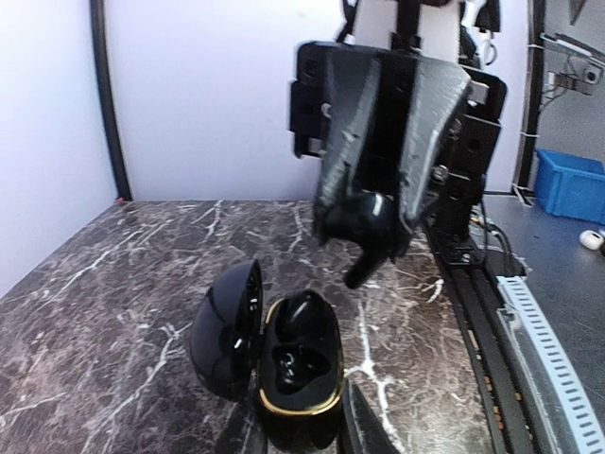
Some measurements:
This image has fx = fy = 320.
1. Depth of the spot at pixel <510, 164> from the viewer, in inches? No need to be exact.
25
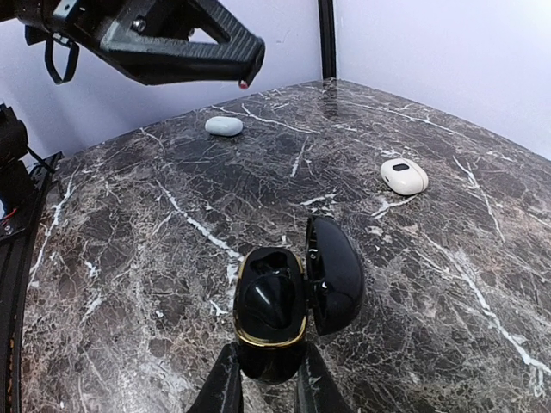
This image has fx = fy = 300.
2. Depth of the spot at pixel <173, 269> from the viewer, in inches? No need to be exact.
9
